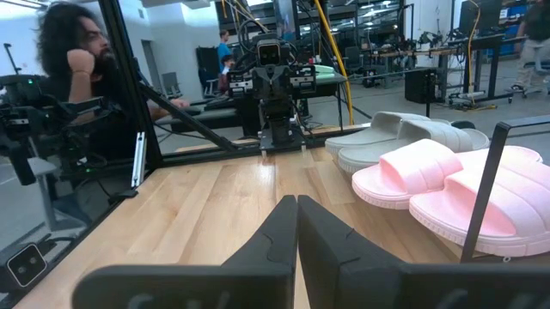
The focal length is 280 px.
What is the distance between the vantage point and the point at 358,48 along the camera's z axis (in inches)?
177.36

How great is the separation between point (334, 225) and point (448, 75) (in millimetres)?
4731

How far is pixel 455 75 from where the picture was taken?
12.876ft

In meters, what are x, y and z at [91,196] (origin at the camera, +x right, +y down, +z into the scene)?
(-0.436, 0.096, 0.661)

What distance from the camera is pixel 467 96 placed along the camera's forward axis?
143.74 inches

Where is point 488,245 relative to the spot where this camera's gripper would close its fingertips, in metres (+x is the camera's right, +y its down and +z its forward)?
(0.184, 0.063, 0.139)

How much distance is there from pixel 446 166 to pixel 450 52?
170.46 inches

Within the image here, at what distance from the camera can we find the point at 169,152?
833 mm

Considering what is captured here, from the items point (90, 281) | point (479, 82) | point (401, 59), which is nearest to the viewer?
point (90, 281)

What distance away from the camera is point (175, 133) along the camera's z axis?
878 mm

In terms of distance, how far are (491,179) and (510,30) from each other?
4.706 metres

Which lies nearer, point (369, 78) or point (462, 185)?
point (462, 185)

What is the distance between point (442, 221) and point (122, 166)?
2.516ft

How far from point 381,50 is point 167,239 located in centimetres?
483.5

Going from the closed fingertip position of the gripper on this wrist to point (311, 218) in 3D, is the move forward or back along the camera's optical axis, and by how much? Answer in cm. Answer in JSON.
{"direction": "back", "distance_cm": 2.3}

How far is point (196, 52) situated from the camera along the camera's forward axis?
182.12 inches

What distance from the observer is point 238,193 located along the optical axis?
21.99 inches

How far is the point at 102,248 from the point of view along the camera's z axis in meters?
0.431

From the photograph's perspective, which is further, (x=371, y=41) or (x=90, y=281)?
(x=371, y=41)

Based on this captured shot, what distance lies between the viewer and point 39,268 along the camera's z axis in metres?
0.378

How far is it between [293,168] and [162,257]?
0.343 metres

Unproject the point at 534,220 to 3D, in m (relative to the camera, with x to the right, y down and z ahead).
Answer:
(0.229, 0.056, 0.241)

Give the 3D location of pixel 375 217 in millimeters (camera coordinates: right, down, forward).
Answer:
(152, 92, 413)

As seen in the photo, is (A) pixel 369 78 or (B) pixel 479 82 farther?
(A) pixel 369 78

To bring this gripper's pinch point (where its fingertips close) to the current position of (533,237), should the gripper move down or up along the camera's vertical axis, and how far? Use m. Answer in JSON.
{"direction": "down", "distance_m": 0.053}

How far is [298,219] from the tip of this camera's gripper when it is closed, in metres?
0.021

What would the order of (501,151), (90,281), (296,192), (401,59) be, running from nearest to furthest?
(90,281) → (501,151) → (296,192) → (401,59)
